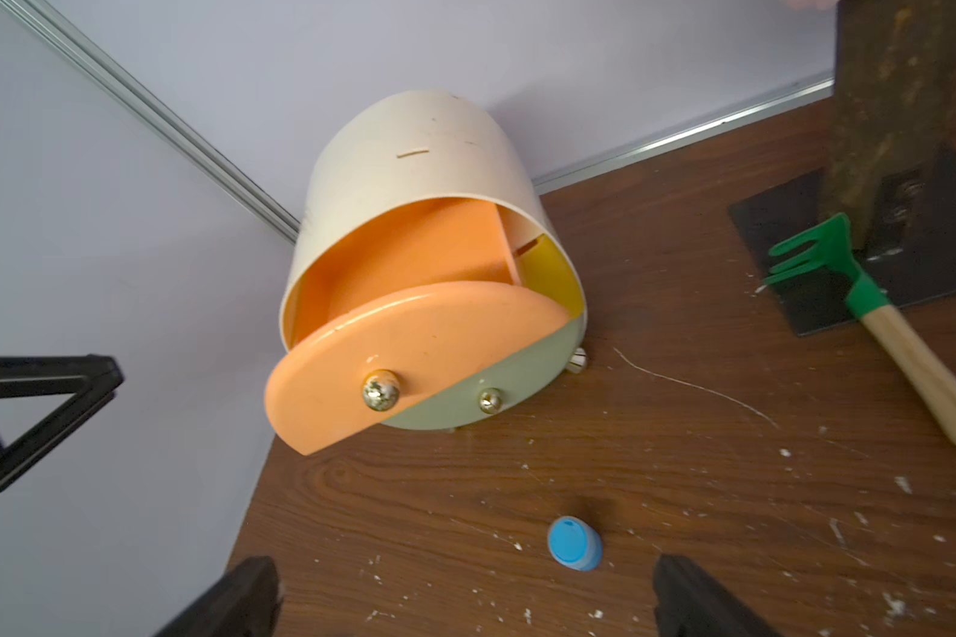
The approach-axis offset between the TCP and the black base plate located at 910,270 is 226 mm.
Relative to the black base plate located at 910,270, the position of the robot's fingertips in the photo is lower.
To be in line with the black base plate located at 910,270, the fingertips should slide 335 mm right.
